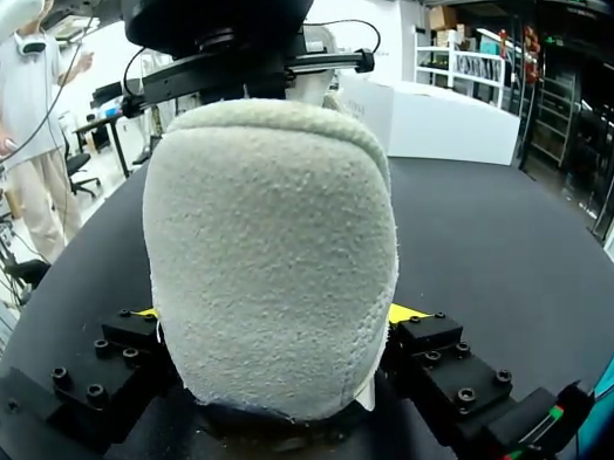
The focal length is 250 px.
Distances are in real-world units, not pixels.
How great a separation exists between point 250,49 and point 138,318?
0.426ft

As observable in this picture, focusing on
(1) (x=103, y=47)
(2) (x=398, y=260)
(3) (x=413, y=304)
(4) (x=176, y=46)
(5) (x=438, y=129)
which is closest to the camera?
(4) (x=176, y=46)

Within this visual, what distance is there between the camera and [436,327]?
0.075 meters

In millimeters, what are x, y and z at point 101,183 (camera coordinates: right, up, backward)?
(-2259, 486, -2012)

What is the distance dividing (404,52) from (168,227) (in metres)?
5.263

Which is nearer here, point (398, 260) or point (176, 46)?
point (176, 46)

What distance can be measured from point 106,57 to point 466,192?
5324 millimetres

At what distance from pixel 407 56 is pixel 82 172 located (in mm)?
5814

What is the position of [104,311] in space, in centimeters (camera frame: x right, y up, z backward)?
(-13.8, -6.1, -12.3)

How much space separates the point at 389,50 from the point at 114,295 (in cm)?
487.3

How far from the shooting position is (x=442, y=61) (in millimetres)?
3155

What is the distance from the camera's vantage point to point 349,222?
0.170ft

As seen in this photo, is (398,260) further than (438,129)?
No

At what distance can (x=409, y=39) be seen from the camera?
343.5 centimetres

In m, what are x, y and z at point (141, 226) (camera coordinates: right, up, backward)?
(-0.161, 0.001, -0.204)

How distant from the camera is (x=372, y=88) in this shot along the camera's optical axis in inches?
14.38

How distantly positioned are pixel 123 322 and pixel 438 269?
189 mm

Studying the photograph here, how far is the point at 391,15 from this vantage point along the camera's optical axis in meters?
3.056

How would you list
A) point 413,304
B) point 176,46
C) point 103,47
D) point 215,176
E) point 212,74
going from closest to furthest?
point 215,176
point 176,46
point 212,74
point 413,304
point 103,47

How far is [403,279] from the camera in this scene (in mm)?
160

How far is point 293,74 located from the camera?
0.120m

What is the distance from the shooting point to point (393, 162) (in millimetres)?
325

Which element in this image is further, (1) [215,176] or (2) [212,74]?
(2) [212,74]
